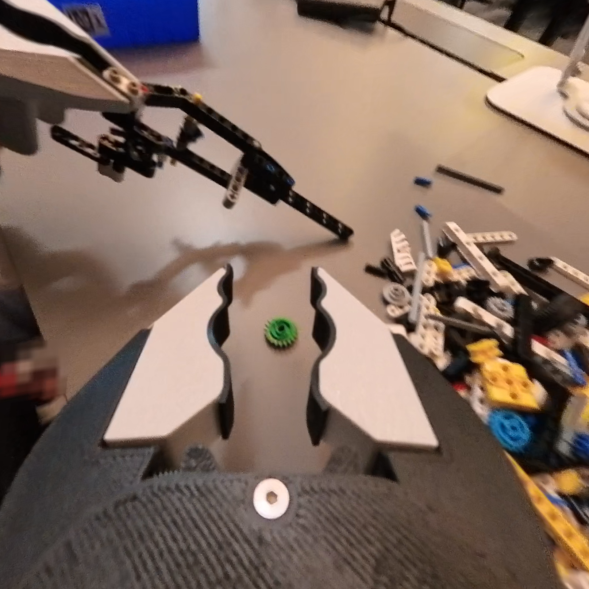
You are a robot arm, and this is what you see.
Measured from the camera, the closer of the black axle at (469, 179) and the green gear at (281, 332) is the green gear.
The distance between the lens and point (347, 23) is 47.3 centimetres.
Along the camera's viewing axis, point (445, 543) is 4.7 centimetres out.
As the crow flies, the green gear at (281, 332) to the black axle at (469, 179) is 24.3 centimetres.
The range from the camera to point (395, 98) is 36.8 centimetres.
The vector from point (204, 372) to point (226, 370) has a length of 0.6 centimetres.
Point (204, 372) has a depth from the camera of 7.6 centimetres.
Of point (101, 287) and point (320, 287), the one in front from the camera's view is point (320, 287).
